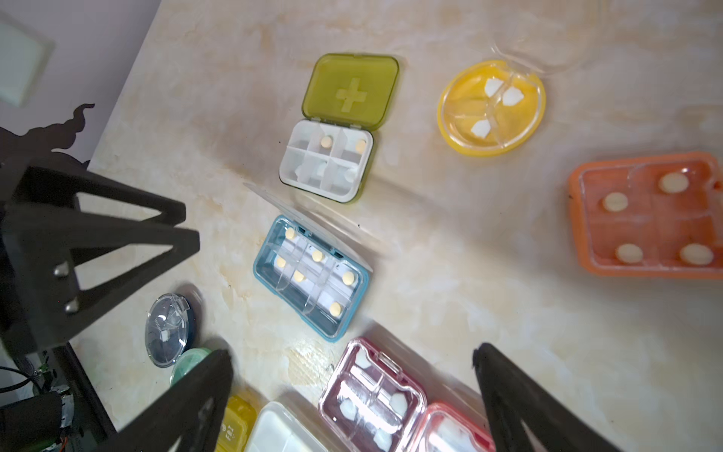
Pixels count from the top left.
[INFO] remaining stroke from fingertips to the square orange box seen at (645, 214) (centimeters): 8.1
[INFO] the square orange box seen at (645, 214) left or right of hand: right
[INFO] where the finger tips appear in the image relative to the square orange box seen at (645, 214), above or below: below
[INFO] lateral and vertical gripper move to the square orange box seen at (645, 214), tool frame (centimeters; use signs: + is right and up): [18.1, 2.0]
